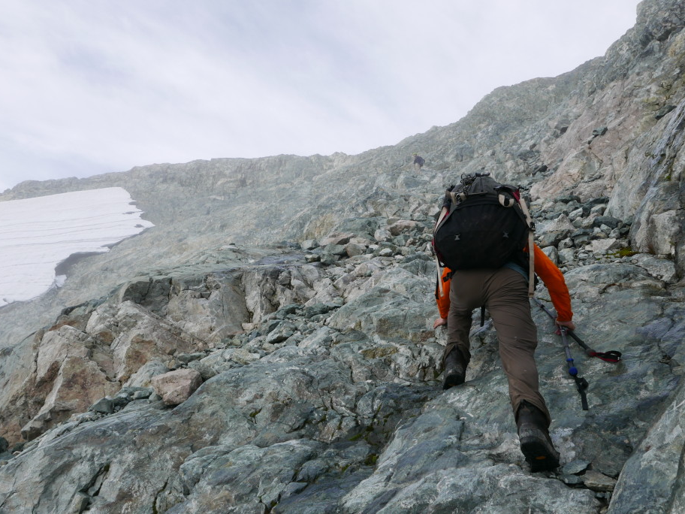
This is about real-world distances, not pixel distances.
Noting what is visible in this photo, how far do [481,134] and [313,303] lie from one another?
3635cm

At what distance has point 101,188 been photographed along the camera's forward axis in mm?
62465

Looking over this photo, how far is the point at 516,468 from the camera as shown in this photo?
3.46 metres

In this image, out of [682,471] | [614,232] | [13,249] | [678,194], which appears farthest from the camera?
[13,249]

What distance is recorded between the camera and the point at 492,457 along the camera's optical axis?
3.80 m

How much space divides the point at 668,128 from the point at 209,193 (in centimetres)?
5304

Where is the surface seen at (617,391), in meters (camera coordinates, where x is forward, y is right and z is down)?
(4.16, 2.67, 1.30)

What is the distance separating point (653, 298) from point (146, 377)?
8.05 metres

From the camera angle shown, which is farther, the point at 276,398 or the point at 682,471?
the point at 276,398

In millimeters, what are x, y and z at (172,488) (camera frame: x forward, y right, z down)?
(4743, -1959, 2663)

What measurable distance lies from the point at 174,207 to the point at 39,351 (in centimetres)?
4451

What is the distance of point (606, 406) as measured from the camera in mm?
4025

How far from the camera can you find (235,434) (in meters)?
5.40

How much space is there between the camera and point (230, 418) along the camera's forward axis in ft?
18.4

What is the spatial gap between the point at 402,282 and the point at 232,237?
2593cm

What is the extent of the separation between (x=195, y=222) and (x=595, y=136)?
34.1 m

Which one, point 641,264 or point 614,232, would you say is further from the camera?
point 614,232

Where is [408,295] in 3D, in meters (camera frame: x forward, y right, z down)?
(8.07, 1.26, 0.74)

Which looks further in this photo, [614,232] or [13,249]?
[13,249]

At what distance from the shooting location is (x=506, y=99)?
4882 centimetres

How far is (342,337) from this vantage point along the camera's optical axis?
7172 mm

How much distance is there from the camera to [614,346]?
15.9 ft

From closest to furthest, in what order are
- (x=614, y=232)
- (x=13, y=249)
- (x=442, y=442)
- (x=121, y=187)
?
(x=442, y=442) < (x=614, y=232) < (x=13, y=249) < (x=121, y=187)
